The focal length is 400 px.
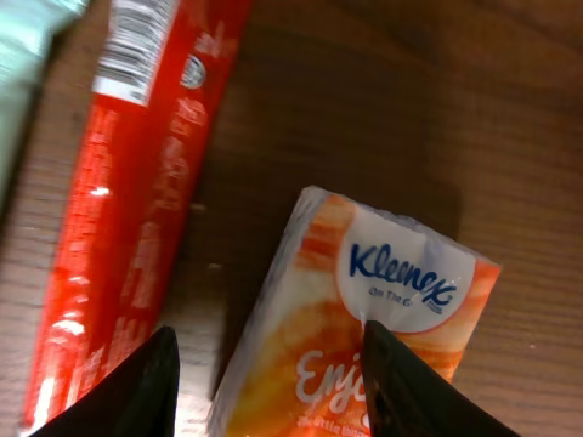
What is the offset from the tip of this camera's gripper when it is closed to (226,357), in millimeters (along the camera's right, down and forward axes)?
(-12, 6, 19)

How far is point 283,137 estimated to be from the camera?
111mm

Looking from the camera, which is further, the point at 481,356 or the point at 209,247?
the point at 481,356

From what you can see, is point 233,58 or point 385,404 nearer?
point 385,404

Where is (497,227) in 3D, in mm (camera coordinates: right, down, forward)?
(63, 3, 126)

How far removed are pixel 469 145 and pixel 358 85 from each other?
3.9cm

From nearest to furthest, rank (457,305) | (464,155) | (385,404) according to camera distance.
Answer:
(385,404), (457,305), (464,155)

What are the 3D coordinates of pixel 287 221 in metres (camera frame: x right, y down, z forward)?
(-0.001, 0.001, 0.113)

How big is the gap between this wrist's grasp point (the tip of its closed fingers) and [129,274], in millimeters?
40

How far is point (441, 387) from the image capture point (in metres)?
0.066

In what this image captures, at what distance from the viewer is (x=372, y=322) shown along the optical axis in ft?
0.290

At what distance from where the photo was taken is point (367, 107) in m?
0.114

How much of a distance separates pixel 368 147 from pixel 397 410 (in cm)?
7.2

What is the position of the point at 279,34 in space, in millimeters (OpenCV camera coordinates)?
(-3, -50, 107)

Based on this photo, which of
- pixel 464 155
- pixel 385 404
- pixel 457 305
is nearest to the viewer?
pixel 385 404

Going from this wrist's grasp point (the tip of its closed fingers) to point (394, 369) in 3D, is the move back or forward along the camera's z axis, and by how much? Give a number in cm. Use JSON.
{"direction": "back", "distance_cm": 2.1}

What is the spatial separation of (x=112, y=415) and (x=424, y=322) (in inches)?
2.66

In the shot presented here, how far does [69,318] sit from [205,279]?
0.117 ft

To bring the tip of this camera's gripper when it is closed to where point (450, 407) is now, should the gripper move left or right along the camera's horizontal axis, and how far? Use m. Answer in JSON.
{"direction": "right", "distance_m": 0.031}

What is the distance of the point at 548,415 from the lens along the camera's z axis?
0.137m

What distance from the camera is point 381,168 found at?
11.7 cm

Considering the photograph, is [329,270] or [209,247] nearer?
[329,270]

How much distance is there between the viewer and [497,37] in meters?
0.120

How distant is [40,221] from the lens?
10.0cm

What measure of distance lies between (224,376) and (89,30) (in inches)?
3.99

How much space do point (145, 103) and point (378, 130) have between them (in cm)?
6.5

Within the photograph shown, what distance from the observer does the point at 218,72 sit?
0.333ft
